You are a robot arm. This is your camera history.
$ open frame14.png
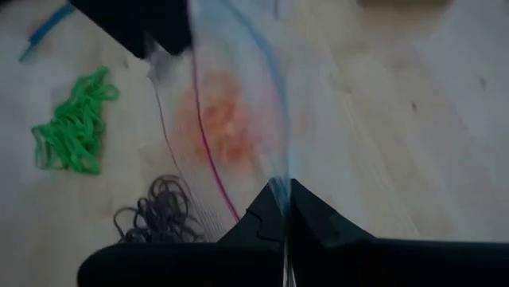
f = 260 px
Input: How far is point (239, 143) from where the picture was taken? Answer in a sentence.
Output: Point (239, 143) appears at a camera distance of 28.8cm.
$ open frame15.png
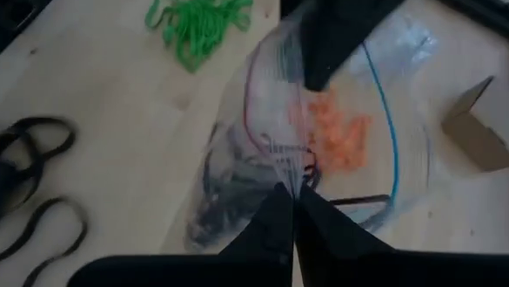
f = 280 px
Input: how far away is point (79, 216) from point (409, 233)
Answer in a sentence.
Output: The direct distance between point (409, 233) and point (79, 216) works out to 38.4cm.
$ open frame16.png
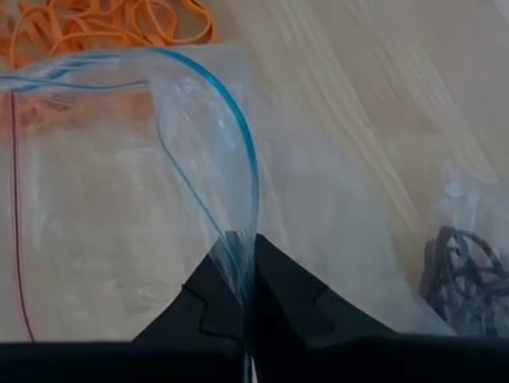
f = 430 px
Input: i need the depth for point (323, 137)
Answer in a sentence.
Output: The camera depth at point (323, 137) is 24.5cm.
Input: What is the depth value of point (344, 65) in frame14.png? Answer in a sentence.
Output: The camera depth at point (344, 65) in frame14.png is 29.6cm.
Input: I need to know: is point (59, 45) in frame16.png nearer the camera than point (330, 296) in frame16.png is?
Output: no
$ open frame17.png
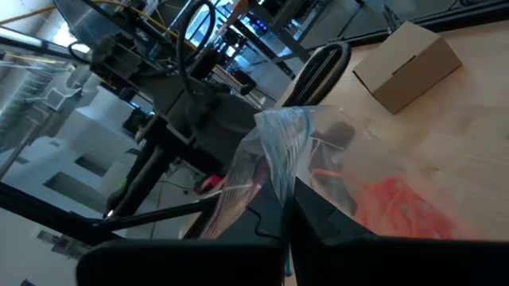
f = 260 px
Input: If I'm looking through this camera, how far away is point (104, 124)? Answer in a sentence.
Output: The photo places point (104, 124) at a depth of 489.8cm.
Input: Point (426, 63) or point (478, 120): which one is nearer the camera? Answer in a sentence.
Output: Looking at point (426, 63) and point (478, 120), what sits nearer the lens is point (478, 120).
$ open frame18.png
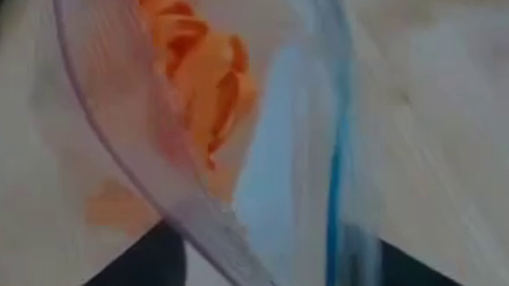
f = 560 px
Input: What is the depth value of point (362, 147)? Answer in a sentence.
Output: Measured from the camera, point (362, 147) is 28.2cm away.
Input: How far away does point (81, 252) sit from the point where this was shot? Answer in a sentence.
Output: The camera depth at point (81, 252) is 24.7cm.
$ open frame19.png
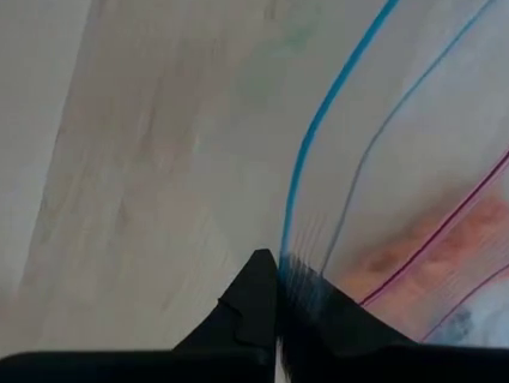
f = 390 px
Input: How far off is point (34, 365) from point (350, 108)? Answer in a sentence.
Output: The 3D distance between point (350, 108) and point (34, 365) comes to 22.8cm.
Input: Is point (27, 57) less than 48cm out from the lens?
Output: yes
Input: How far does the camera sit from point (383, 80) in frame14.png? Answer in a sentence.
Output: From where the picture was taken, point (383, 80) in frame14.png is about 28.1cm away.
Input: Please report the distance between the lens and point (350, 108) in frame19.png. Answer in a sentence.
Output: Point (350, 108) in frame19.png is at a depth of 23.9cm.
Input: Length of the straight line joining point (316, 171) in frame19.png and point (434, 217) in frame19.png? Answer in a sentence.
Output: As the crow flies, point (316, 171) in frame19.png to point (434, 217) in frame19.png is 9.3cm.
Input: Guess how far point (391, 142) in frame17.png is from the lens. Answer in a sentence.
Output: The photo places point (391, 142) in frame17.png at a depth of 34.9cm.
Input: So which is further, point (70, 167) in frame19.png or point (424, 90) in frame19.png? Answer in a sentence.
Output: Depth comparison of point (70, 167) in frame19.png and point (424, 90) in frame19.png: the farther is point (424, 90) in frame19.png.
